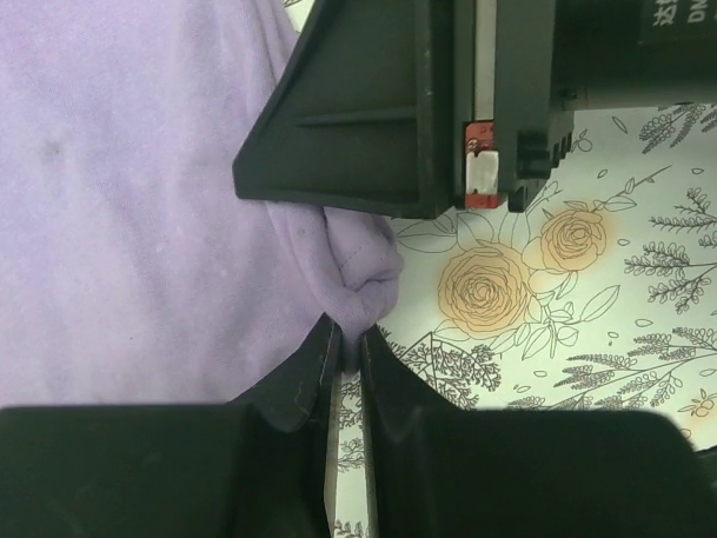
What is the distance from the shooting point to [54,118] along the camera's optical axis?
0.195 metres

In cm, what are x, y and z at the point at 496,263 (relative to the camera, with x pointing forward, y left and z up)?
(19.4, -5.8, 0.2)

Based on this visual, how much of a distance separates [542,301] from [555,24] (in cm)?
13.5

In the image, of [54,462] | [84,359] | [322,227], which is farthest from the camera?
[84,359]

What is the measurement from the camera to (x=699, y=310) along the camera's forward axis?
0.633 ft

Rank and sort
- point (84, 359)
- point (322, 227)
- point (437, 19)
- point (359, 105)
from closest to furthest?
point (437, 19)
point (359, 105)
point (322, 227)
point (84, 359)

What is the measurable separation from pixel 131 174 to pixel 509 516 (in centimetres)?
21.0

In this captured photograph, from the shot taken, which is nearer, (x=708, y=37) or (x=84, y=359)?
(x=708, y=37)

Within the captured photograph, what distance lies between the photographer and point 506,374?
0.205m

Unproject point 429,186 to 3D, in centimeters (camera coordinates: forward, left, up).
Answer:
(10.5, -1.6, 1.9)

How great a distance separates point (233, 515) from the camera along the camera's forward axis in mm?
39

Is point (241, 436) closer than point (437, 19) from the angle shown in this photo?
Yes

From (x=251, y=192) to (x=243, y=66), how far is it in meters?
0.059

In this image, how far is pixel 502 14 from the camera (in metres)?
0.085

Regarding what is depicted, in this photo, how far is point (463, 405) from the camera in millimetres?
210

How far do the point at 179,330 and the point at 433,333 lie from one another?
0.387 ft

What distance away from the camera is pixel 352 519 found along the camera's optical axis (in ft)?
0.751

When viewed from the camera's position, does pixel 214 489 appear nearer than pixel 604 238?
Yes

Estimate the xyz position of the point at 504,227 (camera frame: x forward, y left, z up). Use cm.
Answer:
(19.1, -6.0, 1.7)

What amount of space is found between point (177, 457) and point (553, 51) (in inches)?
3.49

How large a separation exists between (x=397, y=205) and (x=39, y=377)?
21.4 centimetres

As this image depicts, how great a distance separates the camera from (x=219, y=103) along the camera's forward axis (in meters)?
0.186

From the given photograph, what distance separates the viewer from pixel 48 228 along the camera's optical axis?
0.686 feet
